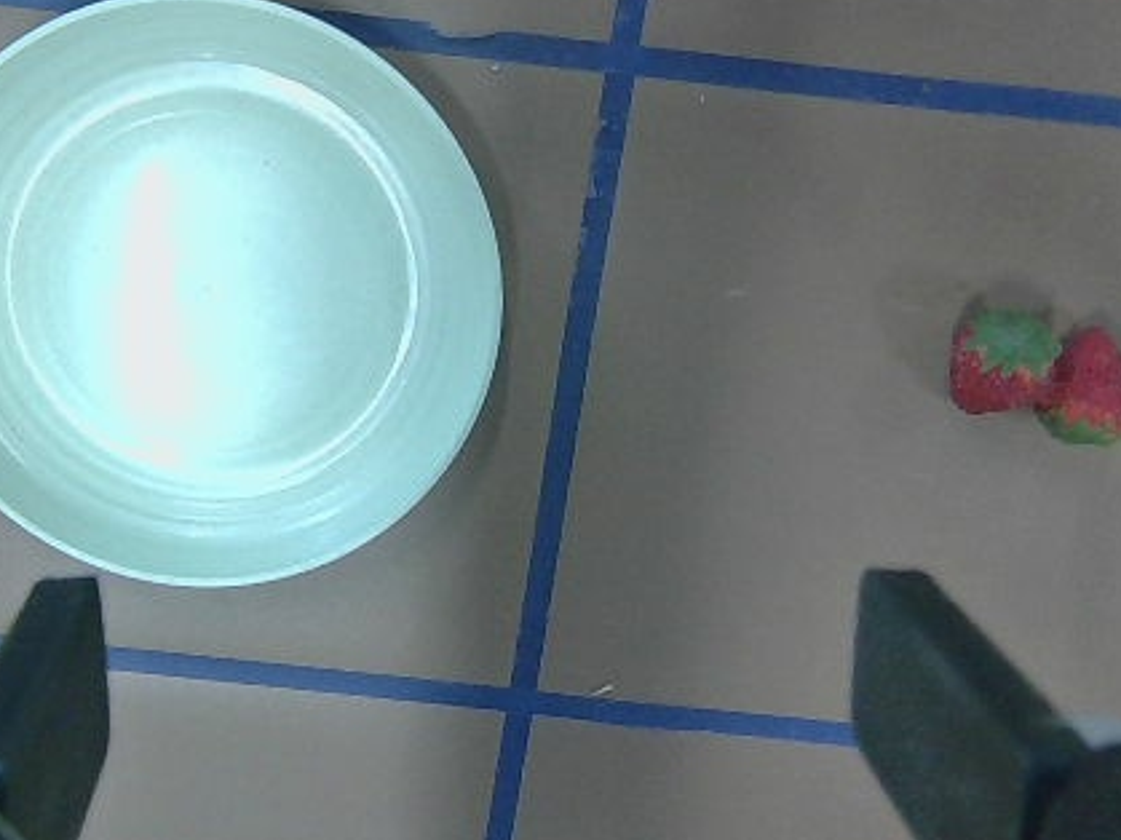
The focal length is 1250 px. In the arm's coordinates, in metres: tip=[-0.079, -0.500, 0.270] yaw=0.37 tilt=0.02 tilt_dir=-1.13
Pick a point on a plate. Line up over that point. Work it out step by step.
Plate: at (196, 274)
Going straight down, the gripper lands at: (439, 242)
Offset right in the image ≈ -0.082 m
Offset up in the image ≈ -0.011 m
Image right, in the arm's axes = (cos(yaw), sin(yaw)) = (cos(0.37), sin(0.37)) = (0.932, 0.362)
Image up, in the arm's axes = (-sin(yaw), cos(yaw)) = (-0.362, 0.932)
Move = offset right × image right + offset up × image up = -0.082 × (0.932, 0.362) + (-0.011) × (-0.362, 0.932) = (-0.072, -0.040) m
New position = tip + move = (-0.079, -0.500) + (-0.072, -0.040) = (-0.151, -0.540) m
Length of the move = √((-0.072)² + (-0.040)²) = 0.082 m
Lined up before moving (within 0.02 m)? 0.082 ≥ 0.02, so no
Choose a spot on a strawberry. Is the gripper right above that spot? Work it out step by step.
Strawberry: at (1004, 349)
Going straight down, the gripper lands at: (439, 242)
Offset right in the image ≈ 0.182 m
Offset up in the image ≈ -0.036 m
Image right, in the arm's axes = (cos(yaw), sin(yaw)) = (cos(0.37), sin(0.37)) = (0.932, 0.362)
Image up, in the arm's axes = (-sin(yaw), cos(yaw)) = (-0.362, 0.932)
Move = offset right × image right + offset up × image up = 0.182 × (0.932, 0.362) + (-0.036) × (-0.362, 0.932) = (0.183, 0.032) m
New position = tip + move = (-0.079, -0.500) + (0.183, 0.032) = (0.104, -0.468) m
Length of the move = √(0.183² + 0.032²) = 0.186 m
Lined up (within 0.02 m)? 0.186 ≥ 0.02, so no
